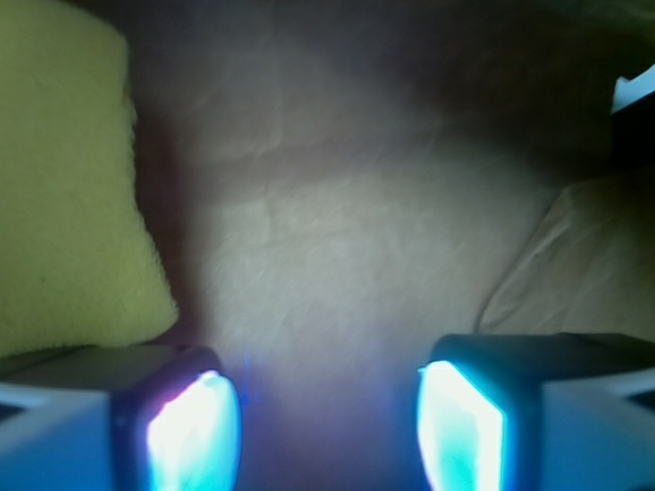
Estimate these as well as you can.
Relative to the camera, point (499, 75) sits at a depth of 8.7 cm.
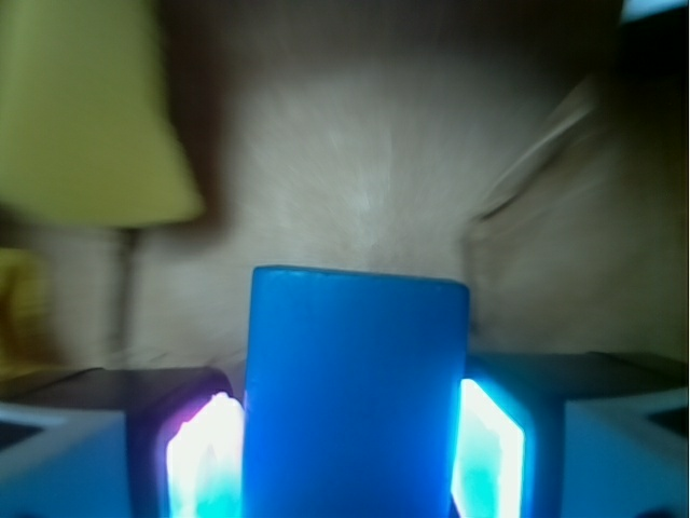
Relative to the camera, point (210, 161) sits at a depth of 10.1 cm.
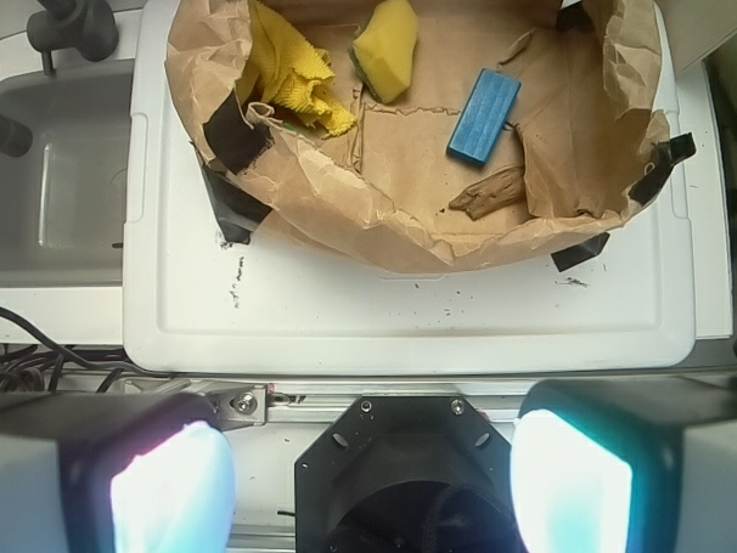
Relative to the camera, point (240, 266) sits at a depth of 27.7 cm.
